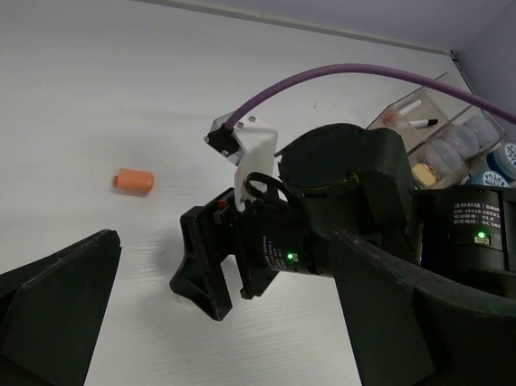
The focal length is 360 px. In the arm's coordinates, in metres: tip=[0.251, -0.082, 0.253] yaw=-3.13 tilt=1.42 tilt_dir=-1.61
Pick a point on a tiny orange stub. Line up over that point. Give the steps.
Tiny orange stub: pixel (134, 181)
Going straight down, the gripper lands at: (151, 329)
Offset right in the picture ~ -0.038 m
Offset up in the picture ~ 0.154 m
Picture right, in the arm's axes = (cos(yaw), sin(yaw)) = (cos(-3.13), sin(-3.13)) = (-1.000, -0.012)
Picture up, in the arm's axes = (-sin(yaw), cos(yaw)) = (0.012, -1.000)
Move = offset right * picture right + offset up * picture up = -0.038 * (-1.000, -0.012) + 0.154 * (0.012, -1.000) = (0.040, -0.154) m
Goal = tip + move = (0.251, -0.082) + (0.040, -0.154) = (0.291, -0.236) m
Length of the move = sqrt(0.040**2 + (-0.154)**2) = 0.159 m
Lined up before moving (within 0.02 m)? 0.159 >= 0.02, so no
